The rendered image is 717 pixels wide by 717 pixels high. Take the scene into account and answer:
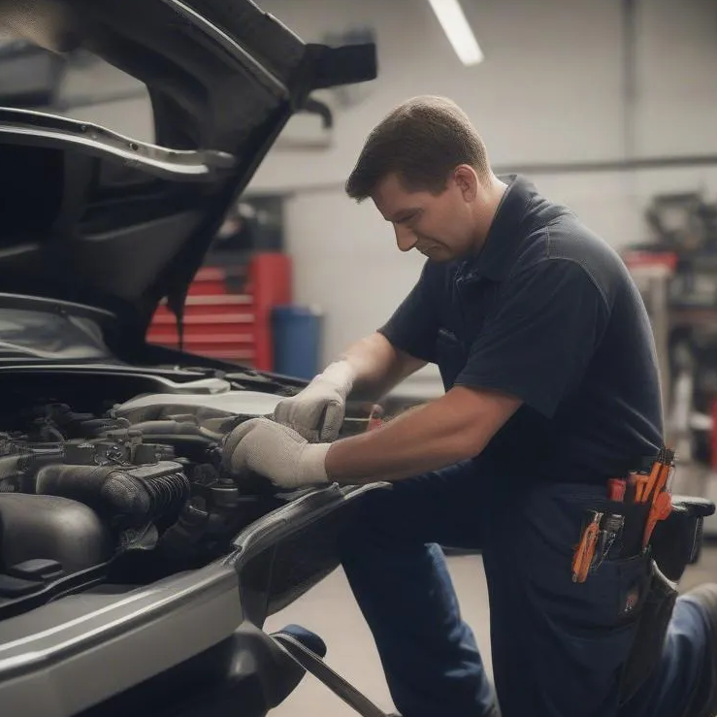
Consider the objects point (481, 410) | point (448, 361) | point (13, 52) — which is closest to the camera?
point (481, 410)

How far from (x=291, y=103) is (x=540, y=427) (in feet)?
2.56

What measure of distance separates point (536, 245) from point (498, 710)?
955 mm

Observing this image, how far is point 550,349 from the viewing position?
1514 mm

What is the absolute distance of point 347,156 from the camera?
5784mm

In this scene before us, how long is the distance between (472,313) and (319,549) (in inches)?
19.6

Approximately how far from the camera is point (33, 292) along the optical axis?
1.95m

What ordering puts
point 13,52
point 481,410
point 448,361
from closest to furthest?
point 481,410, point 448,361, point 13,52

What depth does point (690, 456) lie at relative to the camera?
4018mm

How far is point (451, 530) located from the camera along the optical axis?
1.84m

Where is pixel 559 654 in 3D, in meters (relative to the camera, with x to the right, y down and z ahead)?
(0.32, 0.48, 1.63)

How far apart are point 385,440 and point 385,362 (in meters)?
0.56

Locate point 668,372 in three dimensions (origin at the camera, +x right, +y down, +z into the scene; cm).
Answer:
(144, 6, 473)

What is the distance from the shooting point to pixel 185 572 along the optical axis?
3.80 feet

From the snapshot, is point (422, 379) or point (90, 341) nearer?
point (90, 341)

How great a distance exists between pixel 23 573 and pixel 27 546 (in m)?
0.08

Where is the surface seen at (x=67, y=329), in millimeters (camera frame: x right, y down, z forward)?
(-580, -58, 2005)

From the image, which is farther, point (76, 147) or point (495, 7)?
point (495, 7)

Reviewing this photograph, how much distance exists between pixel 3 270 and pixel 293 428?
2.05 feet

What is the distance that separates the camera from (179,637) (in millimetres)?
1061

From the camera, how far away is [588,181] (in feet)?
17.8

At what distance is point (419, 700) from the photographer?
6.11ft

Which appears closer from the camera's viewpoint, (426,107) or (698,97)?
(426,107)
